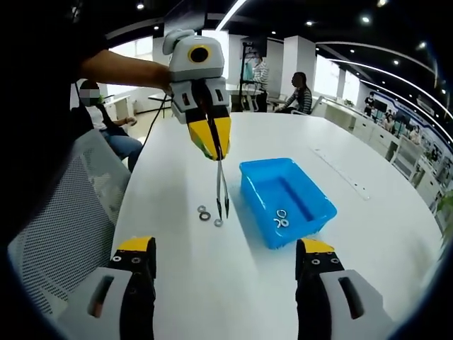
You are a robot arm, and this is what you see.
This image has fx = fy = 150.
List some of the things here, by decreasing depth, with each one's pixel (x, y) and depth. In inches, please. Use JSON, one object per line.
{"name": "blue plastic tray", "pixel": [268, 185], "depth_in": 12.4}
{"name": "metal washer", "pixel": [281, 213], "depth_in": 10.0}
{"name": "metal washer", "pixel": [204, 216], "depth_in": 9.8}

